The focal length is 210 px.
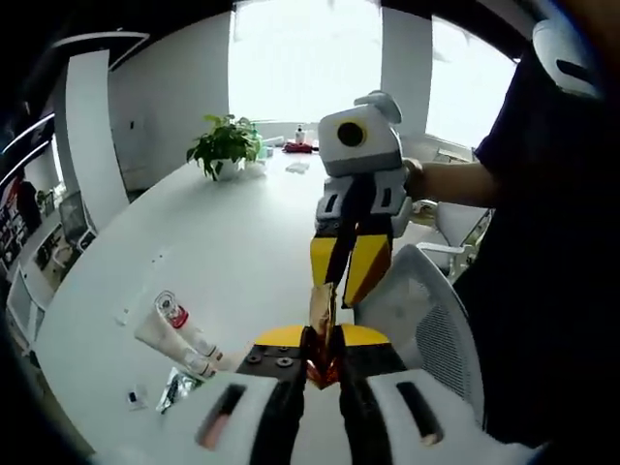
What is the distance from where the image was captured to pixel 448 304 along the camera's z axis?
246mm

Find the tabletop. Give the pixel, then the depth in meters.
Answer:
[232,242], 0.595 meters

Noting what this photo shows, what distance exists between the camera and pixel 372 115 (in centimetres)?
15.3

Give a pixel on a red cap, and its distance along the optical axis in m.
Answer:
(180,318), 0.253 m

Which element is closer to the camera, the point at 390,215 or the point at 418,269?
the point at 390,215

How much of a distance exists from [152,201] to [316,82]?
6.666 ft

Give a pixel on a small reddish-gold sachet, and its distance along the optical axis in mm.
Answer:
[323, 329], 109 mm

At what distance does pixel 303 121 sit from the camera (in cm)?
213.3

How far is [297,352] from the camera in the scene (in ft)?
0.268

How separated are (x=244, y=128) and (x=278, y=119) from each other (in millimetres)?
1446

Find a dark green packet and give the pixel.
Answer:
[174, 387]

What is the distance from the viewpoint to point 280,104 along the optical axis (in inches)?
79.63

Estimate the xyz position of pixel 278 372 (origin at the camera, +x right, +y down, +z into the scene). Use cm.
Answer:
(-1.4, 5.4, 6.5)

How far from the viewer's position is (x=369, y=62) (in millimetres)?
1630

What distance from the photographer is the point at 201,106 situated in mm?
1909

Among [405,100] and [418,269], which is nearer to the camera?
[418,269]

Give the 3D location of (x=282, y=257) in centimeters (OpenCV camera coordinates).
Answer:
(-8.7, 6.7, 55.5)

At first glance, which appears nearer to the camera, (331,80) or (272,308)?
(272,308)

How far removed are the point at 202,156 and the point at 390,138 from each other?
0.983 meters

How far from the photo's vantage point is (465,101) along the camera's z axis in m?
1.643

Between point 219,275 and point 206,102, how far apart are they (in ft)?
8.087
